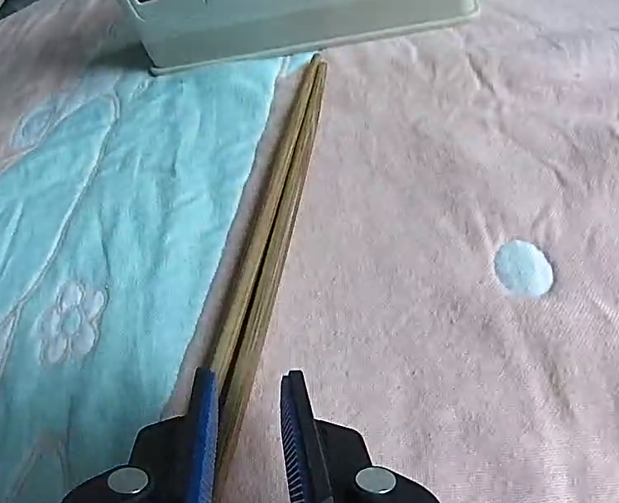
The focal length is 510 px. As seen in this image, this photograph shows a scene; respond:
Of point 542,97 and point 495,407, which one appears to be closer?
point 495,407

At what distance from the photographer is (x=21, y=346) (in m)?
0.191

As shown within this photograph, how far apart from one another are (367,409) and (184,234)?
0.103 metres

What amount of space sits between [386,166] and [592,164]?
0.082 metres

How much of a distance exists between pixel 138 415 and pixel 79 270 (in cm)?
8.1

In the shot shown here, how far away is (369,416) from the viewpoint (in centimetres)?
14.2

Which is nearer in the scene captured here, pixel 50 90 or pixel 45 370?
pixel 45 370

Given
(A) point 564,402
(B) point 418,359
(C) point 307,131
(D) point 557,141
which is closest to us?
(A) point 564,402

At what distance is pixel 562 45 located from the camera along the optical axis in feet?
0.687

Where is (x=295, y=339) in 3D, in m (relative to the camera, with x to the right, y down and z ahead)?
(-0.004, 0.028, 0.163)

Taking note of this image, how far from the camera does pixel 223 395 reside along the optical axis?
0.156 metres

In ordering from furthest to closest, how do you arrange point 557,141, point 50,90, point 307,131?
point 50,90 → point 307,131 → point 557,141

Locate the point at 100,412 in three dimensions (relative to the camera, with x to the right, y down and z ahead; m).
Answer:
(-0.073, 0.058, 0.164)

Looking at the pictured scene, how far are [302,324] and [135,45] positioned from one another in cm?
26.1

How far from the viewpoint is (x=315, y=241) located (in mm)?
183

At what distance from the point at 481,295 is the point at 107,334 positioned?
136 millimetres

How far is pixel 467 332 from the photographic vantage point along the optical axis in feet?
0.488

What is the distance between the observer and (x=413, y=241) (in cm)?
17.3

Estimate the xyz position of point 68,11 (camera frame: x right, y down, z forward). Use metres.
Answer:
(-0.234, -0.244, 0.429)

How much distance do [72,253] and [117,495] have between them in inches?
6.62

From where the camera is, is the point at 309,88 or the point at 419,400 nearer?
the point at 419,400

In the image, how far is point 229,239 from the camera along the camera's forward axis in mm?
195

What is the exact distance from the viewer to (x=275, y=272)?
175 millimetres
